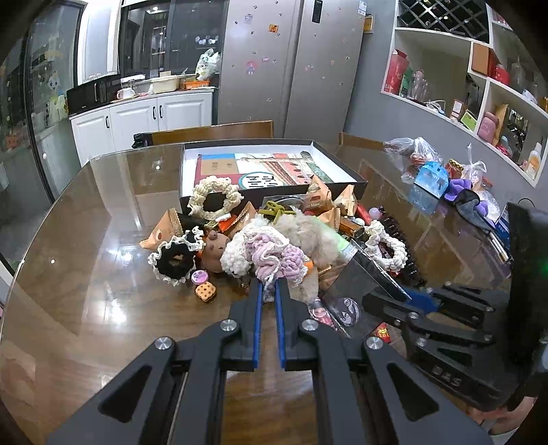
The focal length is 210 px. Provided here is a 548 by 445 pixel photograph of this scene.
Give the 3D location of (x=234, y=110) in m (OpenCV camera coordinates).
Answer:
(-0.211, -0.734, 1.143)

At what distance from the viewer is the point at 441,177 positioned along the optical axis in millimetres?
439

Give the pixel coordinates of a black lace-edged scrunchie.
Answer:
[175, 260]

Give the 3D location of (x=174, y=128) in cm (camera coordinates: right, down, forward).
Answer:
(-76.1, -81.4, 144.4)

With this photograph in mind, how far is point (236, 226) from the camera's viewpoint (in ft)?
0.796

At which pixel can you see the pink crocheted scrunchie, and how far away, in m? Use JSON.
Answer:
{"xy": [274, 257], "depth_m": 0.123}

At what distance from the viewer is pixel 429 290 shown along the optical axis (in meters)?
0.132

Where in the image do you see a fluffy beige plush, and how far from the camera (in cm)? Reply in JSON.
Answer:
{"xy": [308, 239], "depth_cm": 19.8}

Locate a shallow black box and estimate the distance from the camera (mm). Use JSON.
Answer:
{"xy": [274, 170], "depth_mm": 401}

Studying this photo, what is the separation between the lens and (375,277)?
0.158 metres

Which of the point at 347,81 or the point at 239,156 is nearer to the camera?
the point at 239,156

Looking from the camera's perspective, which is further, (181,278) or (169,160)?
(169,160)

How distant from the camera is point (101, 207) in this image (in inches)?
11.27

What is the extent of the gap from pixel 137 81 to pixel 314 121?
63.02 inches

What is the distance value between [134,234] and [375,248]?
0.316m

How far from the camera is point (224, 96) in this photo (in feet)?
3.496

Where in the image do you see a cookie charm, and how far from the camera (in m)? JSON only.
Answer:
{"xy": [206, 291], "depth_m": 0.200}

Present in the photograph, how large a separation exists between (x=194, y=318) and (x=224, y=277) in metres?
0.057

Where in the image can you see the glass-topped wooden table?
[86,301]

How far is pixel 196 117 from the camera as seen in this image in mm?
1447

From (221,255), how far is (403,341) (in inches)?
8.77

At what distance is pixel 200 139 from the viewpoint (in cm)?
59.8
